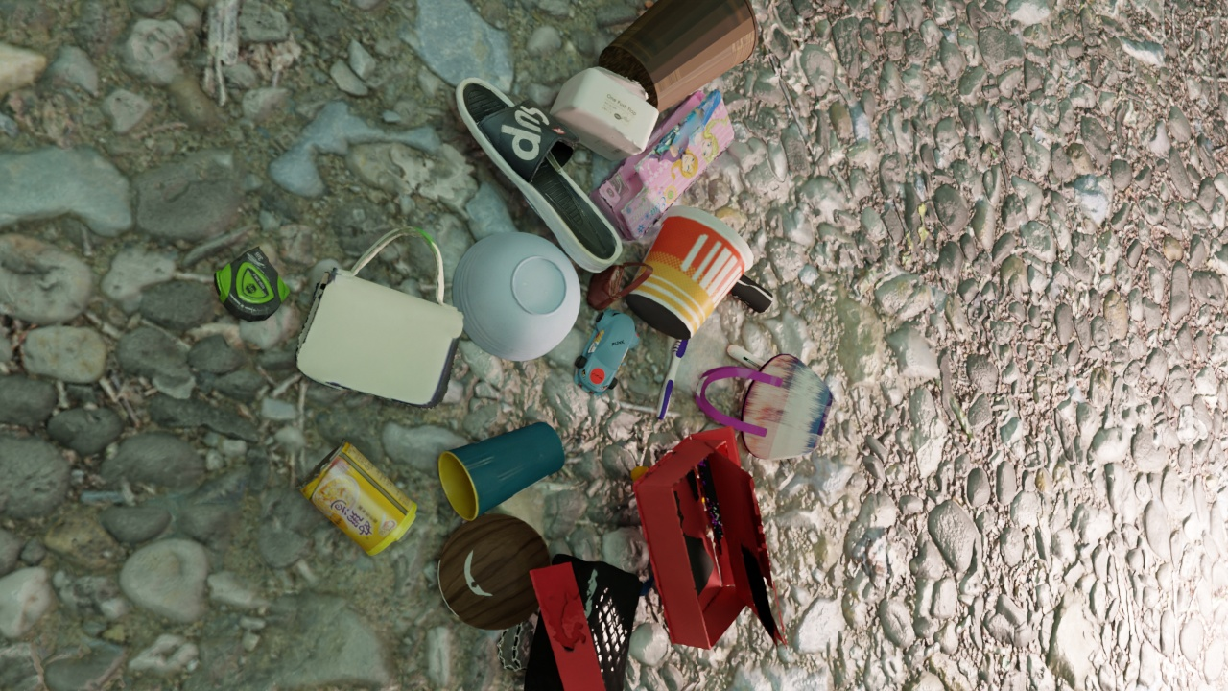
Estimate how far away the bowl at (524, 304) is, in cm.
98.4
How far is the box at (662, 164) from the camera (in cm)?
110.8
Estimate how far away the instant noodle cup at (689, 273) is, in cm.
106.8
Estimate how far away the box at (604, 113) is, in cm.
105.0
